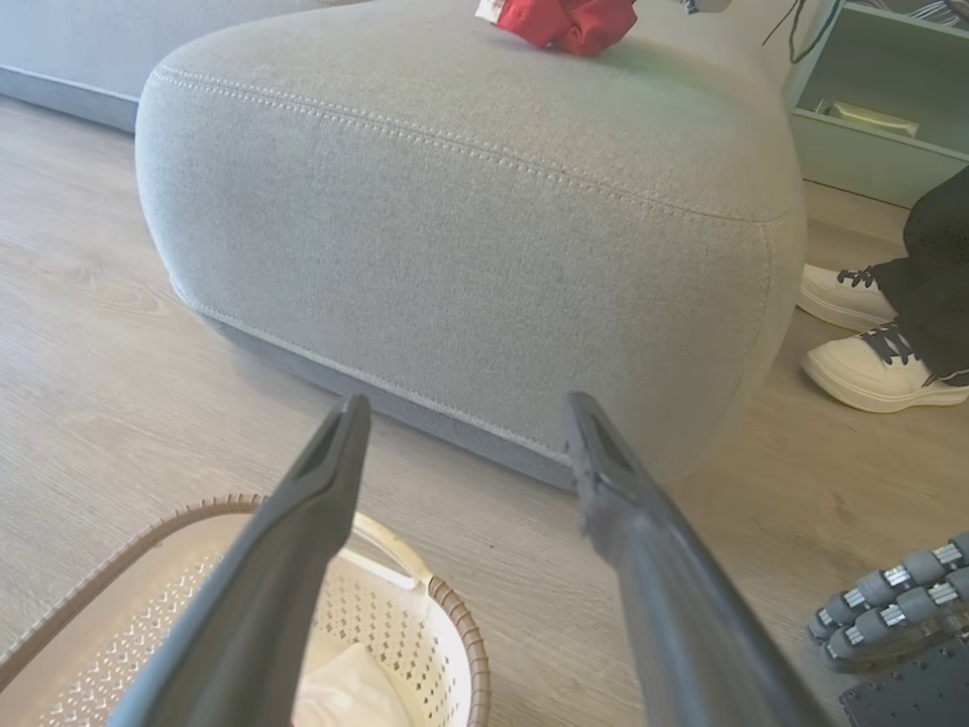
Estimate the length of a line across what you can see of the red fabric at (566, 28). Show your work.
Real size ≈ 10.0 cm
Endpoints: (504, 28), (629, 28)
Size in pixels = 629 - 504 = 125 px
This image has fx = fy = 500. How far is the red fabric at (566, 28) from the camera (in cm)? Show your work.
Depth = focal length × real size / size in pixels = 500 × 10.0 / 125 = 40.0 cm
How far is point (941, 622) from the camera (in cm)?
31.3
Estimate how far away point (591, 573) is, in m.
0.46
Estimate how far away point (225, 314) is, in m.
0.49
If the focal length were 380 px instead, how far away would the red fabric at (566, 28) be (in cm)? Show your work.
Depth = focal length × real size / size in pixels = 380 × 10.0 / 125 = 30.4 cm
